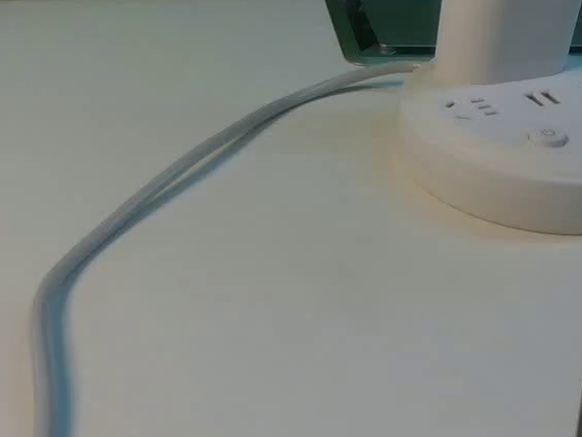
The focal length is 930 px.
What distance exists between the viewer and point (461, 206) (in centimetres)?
41.3

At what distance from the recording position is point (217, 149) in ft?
1.495

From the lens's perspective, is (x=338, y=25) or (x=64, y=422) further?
(x=338, y=25)

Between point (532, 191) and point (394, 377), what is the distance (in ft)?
0.371

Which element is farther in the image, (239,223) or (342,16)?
(342,16)

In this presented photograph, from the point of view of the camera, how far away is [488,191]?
0.402 m

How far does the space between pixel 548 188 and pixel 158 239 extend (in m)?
0.166

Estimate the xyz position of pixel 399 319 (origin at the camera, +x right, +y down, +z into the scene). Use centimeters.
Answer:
(4.2, 3.9, 35.8)

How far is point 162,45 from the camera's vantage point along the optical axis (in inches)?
21.51

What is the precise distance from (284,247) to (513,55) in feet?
0.501

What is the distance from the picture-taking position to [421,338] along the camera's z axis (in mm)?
350

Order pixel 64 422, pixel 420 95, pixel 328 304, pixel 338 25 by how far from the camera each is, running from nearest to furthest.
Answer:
pixel 64 422 < pixel 328 304 < pixel 420 95 < pixel 338 25

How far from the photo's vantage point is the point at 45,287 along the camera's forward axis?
1.201 feet

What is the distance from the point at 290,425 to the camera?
0.313m

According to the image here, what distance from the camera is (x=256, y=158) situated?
44.9 centimetres

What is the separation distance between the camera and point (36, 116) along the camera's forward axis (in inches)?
18.72

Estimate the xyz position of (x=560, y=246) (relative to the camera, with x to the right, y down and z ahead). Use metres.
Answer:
(0.115, 0.012, 0.398)

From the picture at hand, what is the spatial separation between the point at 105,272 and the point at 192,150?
0.317 ft

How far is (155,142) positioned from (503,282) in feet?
0.605

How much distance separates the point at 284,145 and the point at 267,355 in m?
0.148

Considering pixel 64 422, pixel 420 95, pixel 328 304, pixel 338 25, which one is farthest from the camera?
pixel 338 25

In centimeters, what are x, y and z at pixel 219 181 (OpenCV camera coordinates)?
(-3.3, -1.7, 43.1)

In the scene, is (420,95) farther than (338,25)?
No
